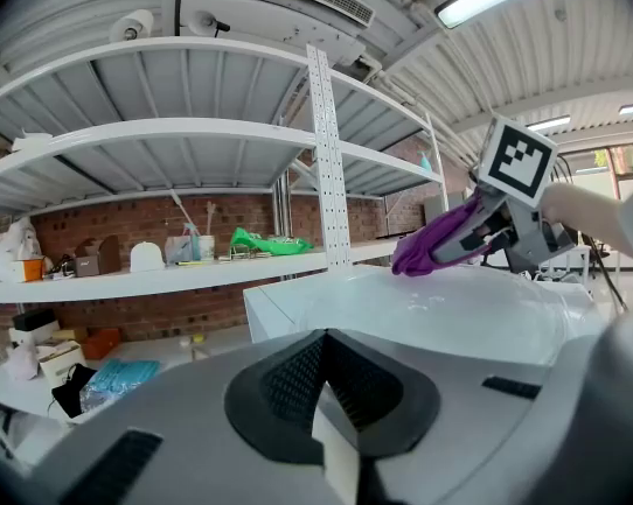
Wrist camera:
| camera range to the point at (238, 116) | 85 cm. |
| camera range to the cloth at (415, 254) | 22 cm. |
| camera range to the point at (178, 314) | 89 cm. |
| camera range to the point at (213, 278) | 41 cm. |
